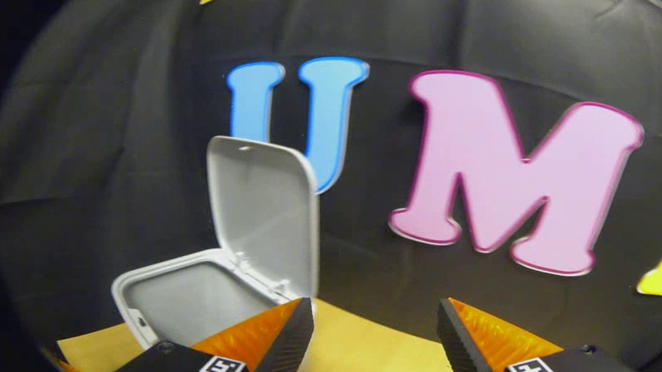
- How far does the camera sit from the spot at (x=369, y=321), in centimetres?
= 55
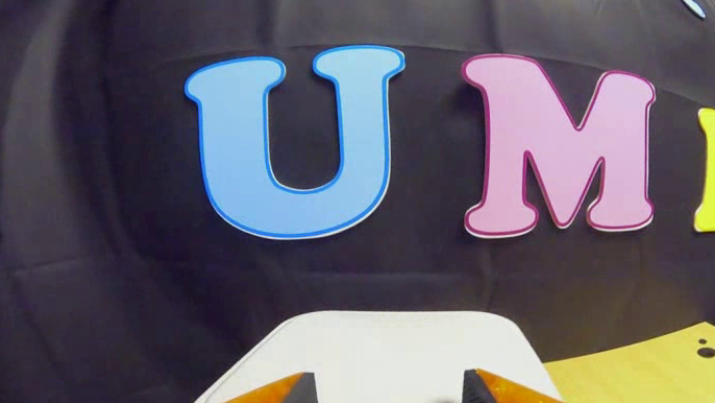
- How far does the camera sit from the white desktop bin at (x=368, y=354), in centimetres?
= 21
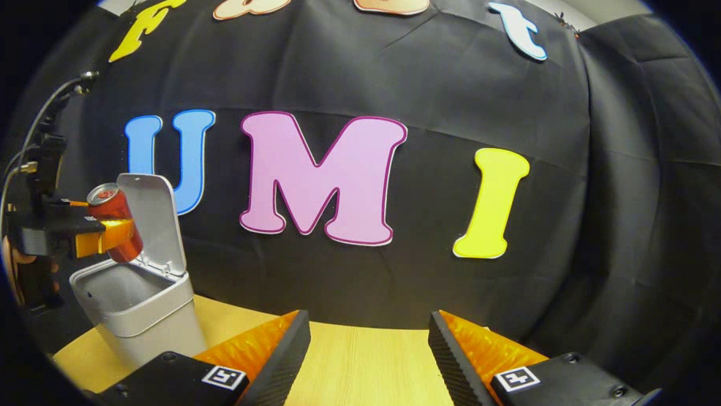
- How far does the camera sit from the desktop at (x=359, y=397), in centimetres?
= 36
